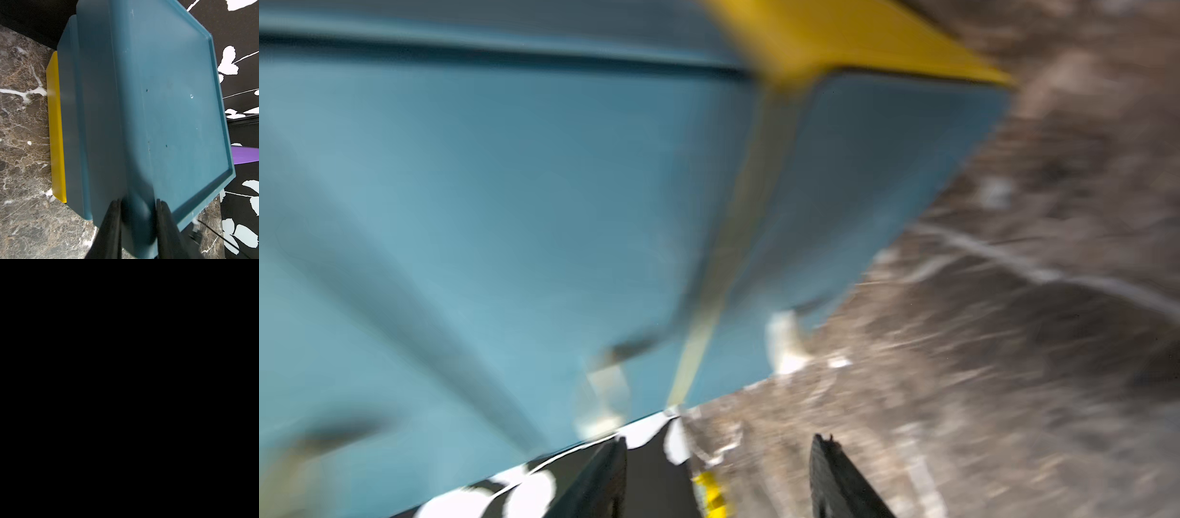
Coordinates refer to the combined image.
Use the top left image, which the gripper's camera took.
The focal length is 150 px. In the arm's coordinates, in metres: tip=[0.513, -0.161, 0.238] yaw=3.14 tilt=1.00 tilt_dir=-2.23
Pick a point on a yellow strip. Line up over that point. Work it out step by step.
Yellow strip: at (56, 134)
Going straight down, the gripper lands at: (142, 207)
Offset right in the image ~ -0.018 m
Offset up in the image ~ 0.070 m
Image right, in the arm's axes = (cos(yaw), sin(yaw)) = (cos(3.14), sin(3.14)) = (-1.000, 0.002)
Image up, in the arm's axes = (-sin(yaw), cos(yaw)) = (-0.002, -1.000)
Move = offset right * image right + offset up * image up = -0.018 * (-1.000, 0.002) + 0.070 * (-0.002, -1.000) = (0.018, -0.070) m
New position = tip + move = (0.513, -0.161) + (0.018, -0.070) = (0.531, -0.231) m
Length of the move = sqrt(0.018**2 + (-0.070)**2) = 0.072 m
Lined up before moving (within 0.02 m)? 0.072 >= 0.02, so no
